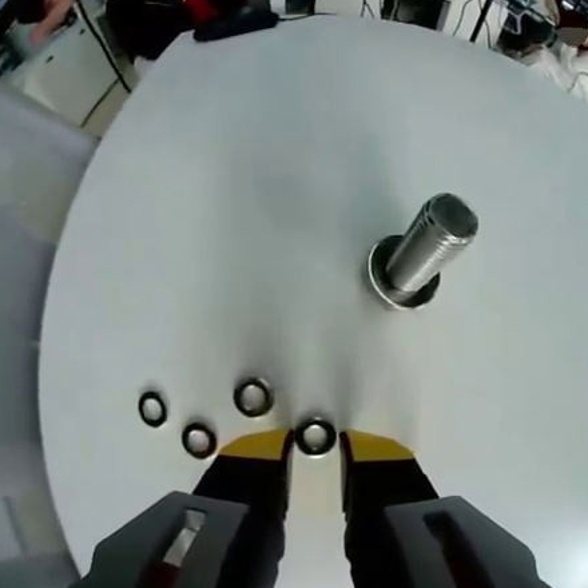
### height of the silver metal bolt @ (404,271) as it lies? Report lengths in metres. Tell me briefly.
It stands 0.066 m high.

